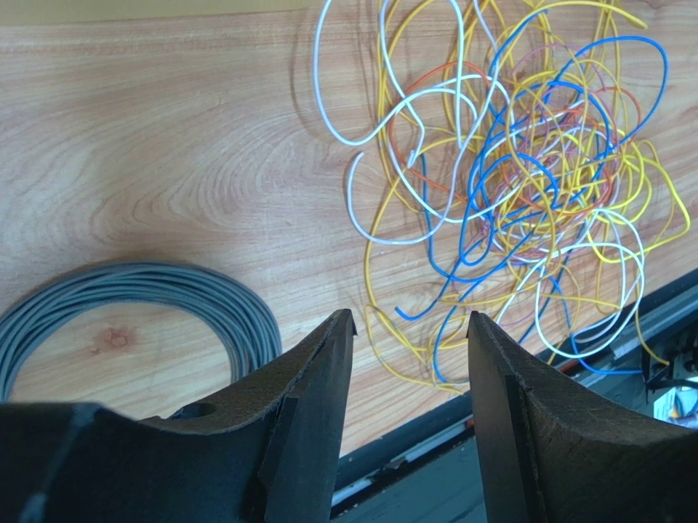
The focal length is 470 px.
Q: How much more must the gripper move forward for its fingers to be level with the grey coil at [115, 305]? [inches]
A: 1.3in
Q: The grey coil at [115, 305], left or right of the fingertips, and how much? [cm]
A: left: 12.6cm
